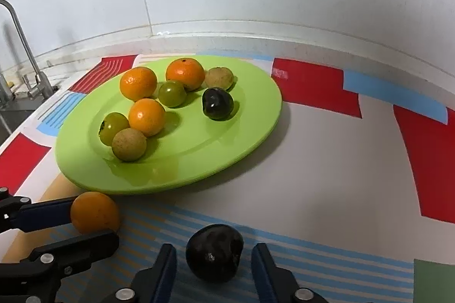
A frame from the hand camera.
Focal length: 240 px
<question>If depth is the z coordinate along the optical axis, pointing away from the lens, is the depth of the dark round fruit seen at <213, 250> higher than that of the orange fruit seen at <138, 83>?</question>
<answer>no</answer>
<question>With focus locked on the orange fruit seen at <138, 83>, does the dark round fruit seen at <213, 250> sit in front of the focus or behind the focus?</question>
<answer>in front of the focus</answer>
<question>If a spotlight sweeping sideways lit the orange fruit seen at <138, 83> first and then the dark round fruit seen at <213, 250>, which way was it moving, right or left?</question>
<answer>right</answer>
<question>If a sheet were pulled sideways across the picture so it covered the orange fruit seen at <138, 83> before the dark round fruit seen at <213, 250>, which side would it come from, right or left?</question>
<answer>left</answer>
